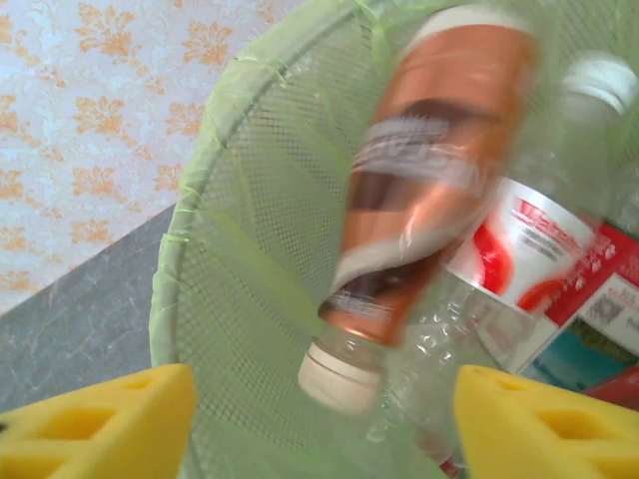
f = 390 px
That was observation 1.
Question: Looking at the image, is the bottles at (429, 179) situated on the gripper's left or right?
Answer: Right

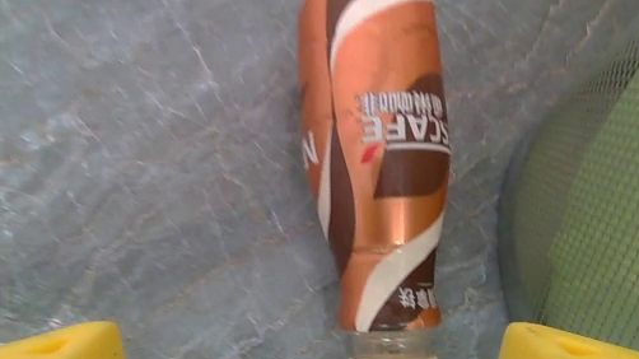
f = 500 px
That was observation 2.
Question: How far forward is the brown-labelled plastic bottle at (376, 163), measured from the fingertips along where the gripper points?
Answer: About 85 millimetres

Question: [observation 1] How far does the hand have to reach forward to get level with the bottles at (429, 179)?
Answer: About 72 millimetres

